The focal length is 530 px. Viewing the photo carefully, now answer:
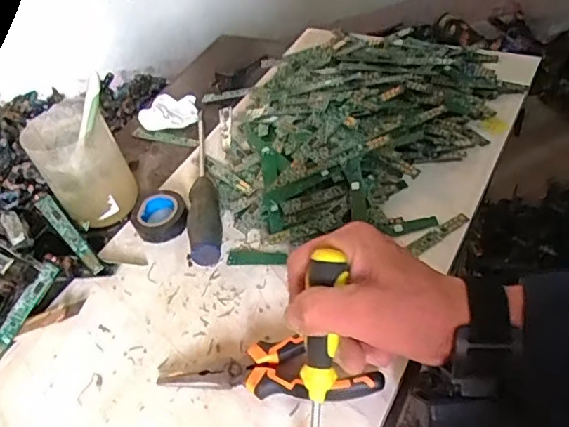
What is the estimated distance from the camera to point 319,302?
28.2cm

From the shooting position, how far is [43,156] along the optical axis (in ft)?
1.490

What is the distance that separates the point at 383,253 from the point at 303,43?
42.9 centimetres

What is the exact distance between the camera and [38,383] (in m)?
0.404

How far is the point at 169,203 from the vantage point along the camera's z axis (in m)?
0.507

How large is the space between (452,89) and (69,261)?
0.402 metres

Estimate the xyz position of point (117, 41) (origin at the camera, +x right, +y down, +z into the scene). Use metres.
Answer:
(-0.390, -0.403, 1.248)

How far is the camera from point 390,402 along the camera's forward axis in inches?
14.10

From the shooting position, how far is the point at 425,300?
11.26 inches

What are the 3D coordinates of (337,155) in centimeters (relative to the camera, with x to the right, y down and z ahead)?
(4.8, -5.2, 48.2)

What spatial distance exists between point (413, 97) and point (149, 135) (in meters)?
0.298

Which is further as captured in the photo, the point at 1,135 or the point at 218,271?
the point at 1,135

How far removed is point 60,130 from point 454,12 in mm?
890

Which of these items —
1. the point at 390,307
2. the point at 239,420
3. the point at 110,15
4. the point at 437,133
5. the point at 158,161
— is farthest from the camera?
the point at 110,15

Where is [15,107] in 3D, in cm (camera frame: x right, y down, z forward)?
(-64.5, -25.3, 127.8)

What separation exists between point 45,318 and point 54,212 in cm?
10.1

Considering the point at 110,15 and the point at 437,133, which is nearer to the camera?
the point at 437,133

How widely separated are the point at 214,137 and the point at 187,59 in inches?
30.25

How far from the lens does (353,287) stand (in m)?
0.288

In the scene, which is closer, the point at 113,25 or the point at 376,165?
the point at 376,165

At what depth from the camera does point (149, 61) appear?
4.201 ft

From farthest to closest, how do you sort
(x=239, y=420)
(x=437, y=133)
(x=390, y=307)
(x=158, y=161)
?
(x=158, y=161) → (x=437, y=133) → (x=239, y=420) → (x=390, y=307)

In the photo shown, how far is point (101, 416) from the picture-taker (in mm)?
381
